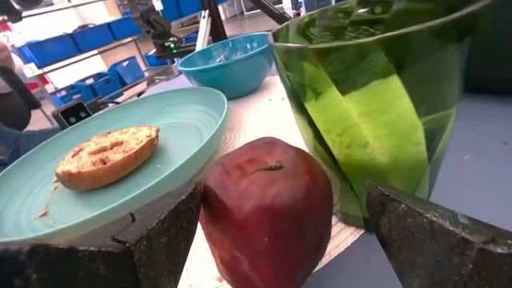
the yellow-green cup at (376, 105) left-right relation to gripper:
Right.
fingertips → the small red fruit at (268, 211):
16 millimeters.
